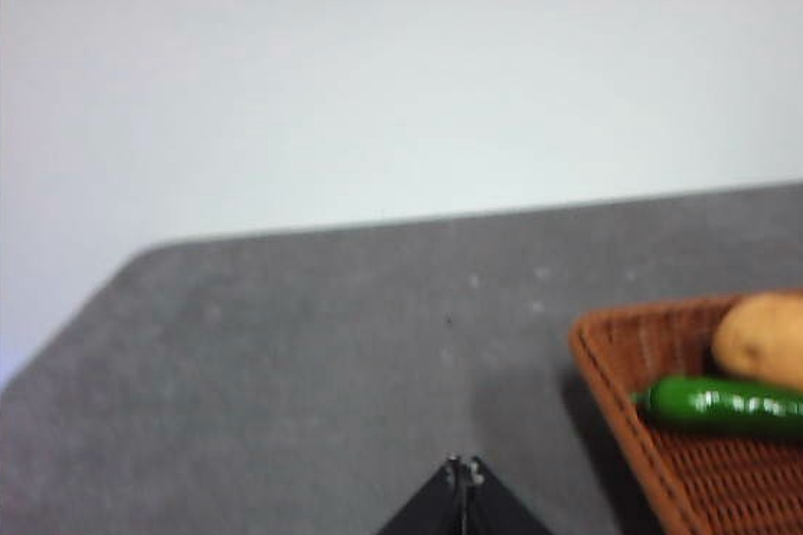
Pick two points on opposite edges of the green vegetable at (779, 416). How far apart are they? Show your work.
True span ≈ 2.7 cm
Edge pixels: (775, 438), (786, 389)
Apparent span = √((786 − 775)² + (438 − 389)²) = 50 px
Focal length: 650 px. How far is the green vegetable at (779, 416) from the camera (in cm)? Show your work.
Distance from the camera = focal length × true span ÷ apparent span = 650 × 2.7 ÷ 50 = 35.1 cm
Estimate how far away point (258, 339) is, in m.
0.529
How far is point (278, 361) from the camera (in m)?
0.496
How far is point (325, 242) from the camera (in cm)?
71.9
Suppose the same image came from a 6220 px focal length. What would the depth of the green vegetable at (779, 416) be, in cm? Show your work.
Distance from the camera = focal length × true span ÷ apparent span = 6220 × 2.7 ÷ 50 = 335.9 cm
